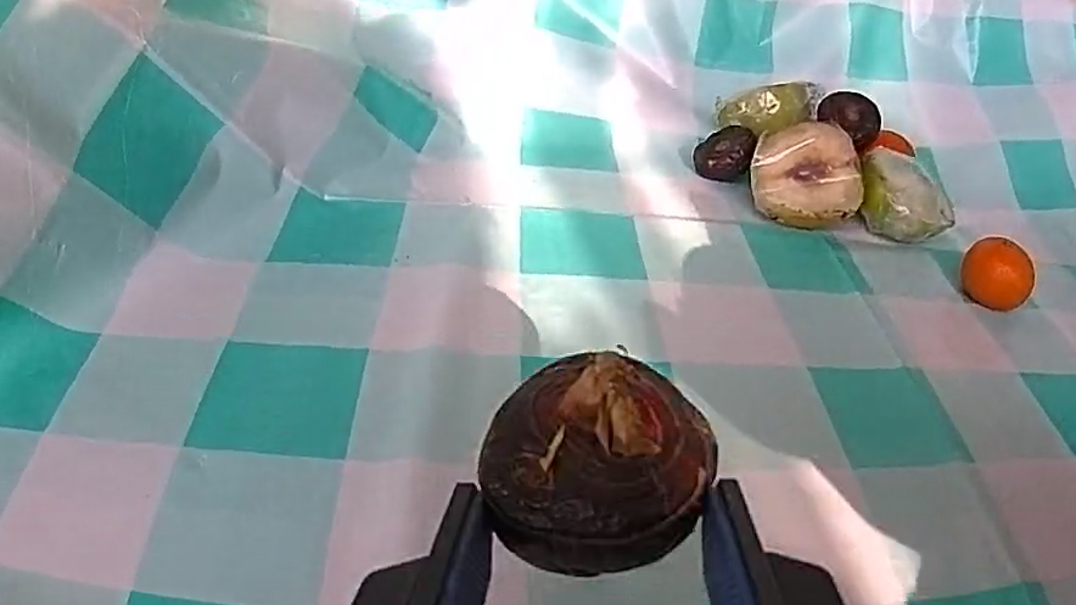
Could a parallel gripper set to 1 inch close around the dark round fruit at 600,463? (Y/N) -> N.
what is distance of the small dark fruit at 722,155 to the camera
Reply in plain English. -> About 16.3 inches.
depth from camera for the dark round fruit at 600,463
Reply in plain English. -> The camera is 4.4 inches from the dark round fruit at 600,463.
